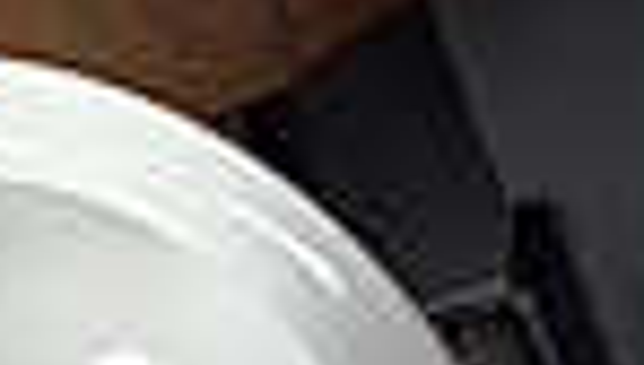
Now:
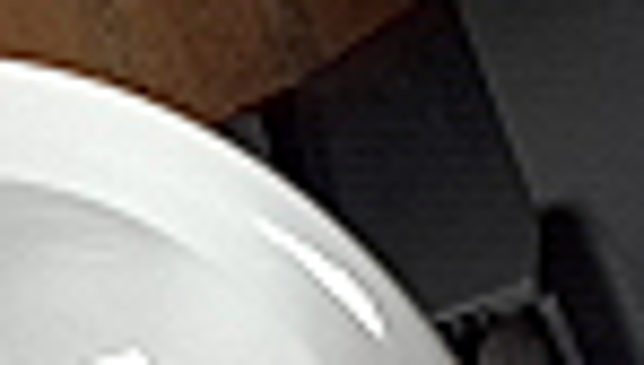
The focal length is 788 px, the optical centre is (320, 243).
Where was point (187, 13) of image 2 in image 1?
[172, 19]
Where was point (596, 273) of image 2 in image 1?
[568, 268]
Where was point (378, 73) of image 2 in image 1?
[356, 76]
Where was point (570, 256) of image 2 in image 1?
[542, 251]
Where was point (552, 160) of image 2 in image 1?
[524, 158]
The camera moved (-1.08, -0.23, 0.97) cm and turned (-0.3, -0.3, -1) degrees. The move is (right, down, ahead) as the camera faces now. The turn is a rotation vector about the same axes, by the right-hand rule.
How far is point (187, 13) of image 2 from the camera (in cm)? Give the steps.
Match in image 1: (172, 19)
Lens distortion: small
Without the rotation = (172, 19) rotated by (0.3, 0.3, 1) degrees = (180, 12)
Shift in x = 180 − 187 = -7 px, too small to triangulate
Depth ≈ 102.5 cm
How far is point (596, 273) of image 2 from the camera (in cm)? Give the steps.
Match in image 1: (568, 268)
Lens distortion: small
Without the rotation = (568, 268) rotated by (0.3, 0.3, 1) degrees = (572, 268)
Shift in x = 572 − 596 = -24 px
Pixels from centre = 572 − 320 = 252 px
Depth = (focal length × move right − pixels from centre × move ahead) / shift = (788 × (-1.08) − 252 × 0.97) / (-24) = (-851.04 − 244.44) / (-24) = -1095.48 / (-24) = 45.6 cm
